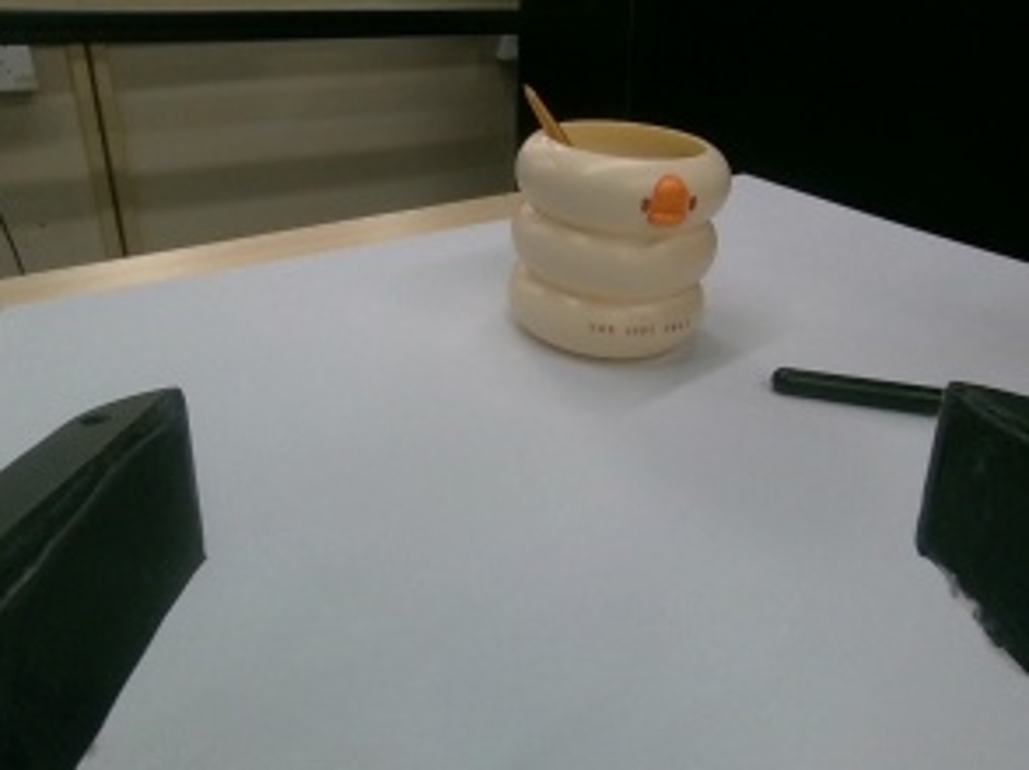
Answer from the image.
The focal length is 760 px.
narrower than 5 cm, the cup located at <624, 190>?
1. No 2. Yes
1
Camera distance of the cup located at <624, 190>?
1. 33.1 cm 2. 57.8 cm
1
